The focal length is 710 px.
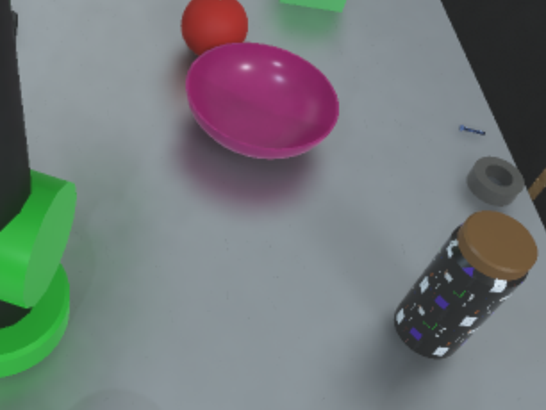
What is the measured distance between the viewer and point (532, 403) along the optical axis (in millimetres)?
665

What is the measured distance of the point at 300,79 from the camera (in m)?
0.83

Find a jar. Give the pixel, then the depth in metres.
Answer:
(464, 284), 0.580 metres

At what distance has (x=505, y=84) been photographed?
2360 millimetres

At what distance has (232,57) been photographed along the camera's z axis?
2.704 ft

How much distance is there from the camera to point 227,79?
0.82 m

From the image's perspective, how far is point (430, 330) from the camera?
0.63 metres

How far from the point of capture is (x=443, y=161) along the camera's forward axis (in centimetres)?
84.5

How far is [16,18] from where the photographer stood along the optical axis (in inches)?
32.19
